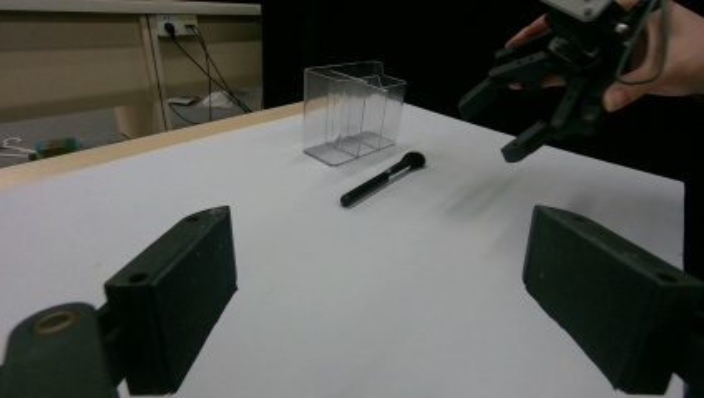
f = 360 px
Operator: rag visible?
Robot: no
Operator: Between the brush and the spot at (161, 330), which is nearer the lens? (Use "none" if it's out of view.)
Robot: It looks like the spot at (161, 330) is nearer.
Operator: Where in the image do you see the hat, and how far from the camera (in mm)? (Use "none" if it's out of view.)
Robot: none
